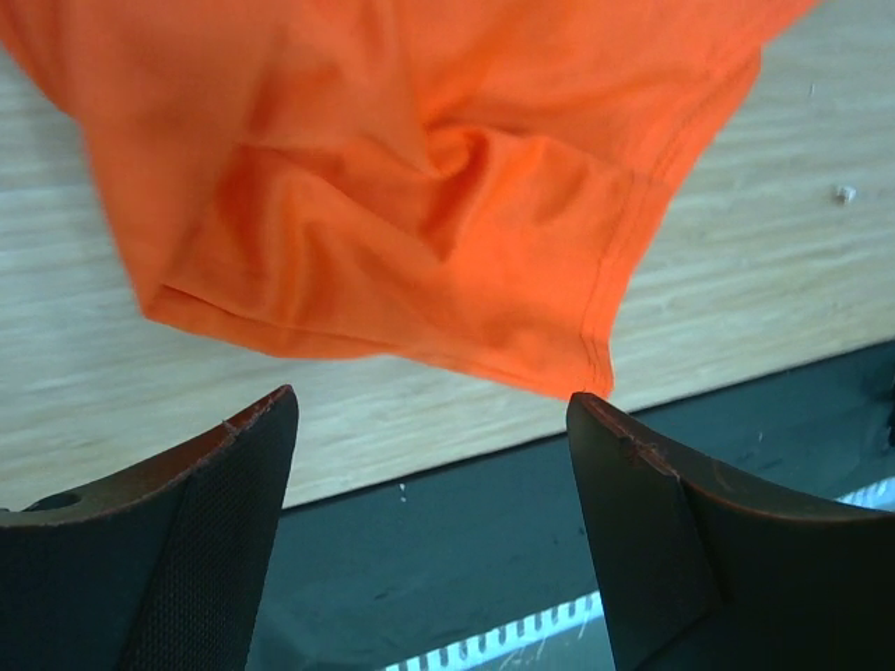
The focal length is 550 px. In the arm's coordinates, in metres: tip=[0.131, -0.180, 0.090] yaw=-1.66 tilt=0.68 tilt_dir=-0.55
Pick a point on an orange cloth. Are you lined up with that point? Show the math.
Orange cloth: at (434, 182)
Going straight down, the gripper lands at: (385, 348)
Offset right in the picture ≈ 0.023 m
Offset up in the picture ≈ 0.058 m
Picture right, in the arm's axes = (cos(yaw), sin(yaw)) = (cos(-1.66), sin(-1.66)) = (-0.089, -0.996)
Picture up, in the arm's axes = (-sin(yaw), cos(yaw)) = (0.996, -0.089)
Move = offset right × picture right + offset up × picture up = 0.023 × (-0.089, -0.996) + 0.058 × (0.996, -0.089) = (0.056, -0.028) m
New position = tip + move = (0.131, -0.180) + (0.056, -0.028) = (0.187, -0.208) m
Distance to move = √(0.056² + (-0.028)²) = 0.063 m
Lined up (within 0.02 m)? 0.063 ≥ 0.02, so no
